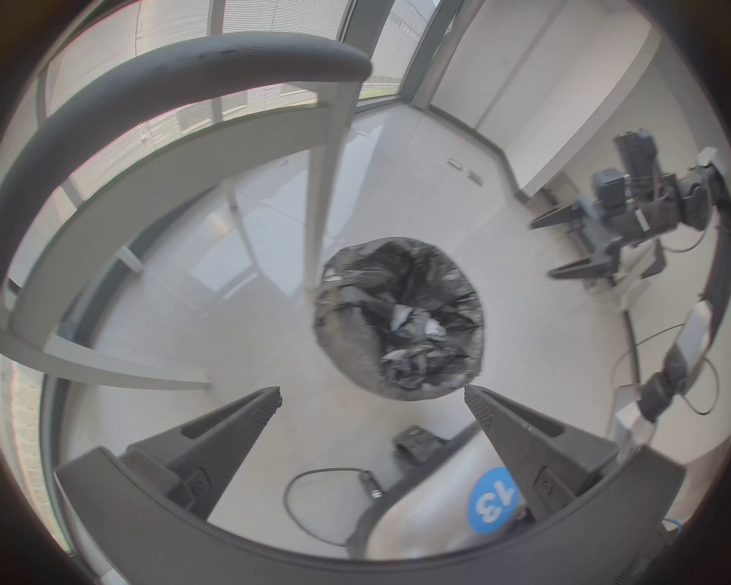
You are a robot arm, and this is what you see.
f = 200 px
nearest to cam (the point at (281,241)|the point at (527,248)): The point at (281,241)
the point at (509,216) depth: 42 in
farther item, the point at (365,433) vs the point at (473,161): The point at (473,161)
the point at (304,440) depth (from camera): 13 in
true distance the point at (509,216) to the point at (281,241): 53 in
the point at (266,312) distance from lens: 17 in
